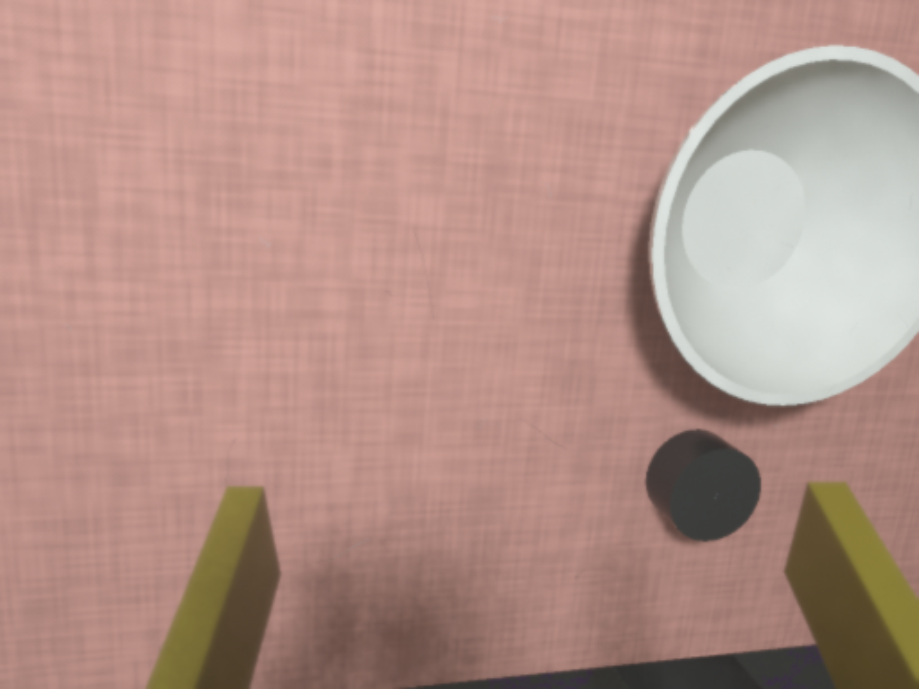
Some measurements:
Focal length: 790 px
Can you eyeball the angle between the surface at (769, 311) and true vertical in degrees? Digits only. 43
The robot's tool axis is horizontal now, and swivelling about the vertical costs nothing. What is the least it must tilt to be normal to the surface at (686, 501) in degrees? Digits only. 90
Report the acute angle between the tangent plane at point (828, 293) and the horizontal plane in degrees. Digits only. 50
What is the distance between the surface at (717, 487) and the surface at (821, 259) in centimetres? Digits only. 10
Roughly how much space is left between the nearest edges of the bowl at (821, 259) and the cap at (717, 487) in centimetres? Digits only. 4
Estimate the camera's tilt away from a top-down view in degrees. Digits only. 21
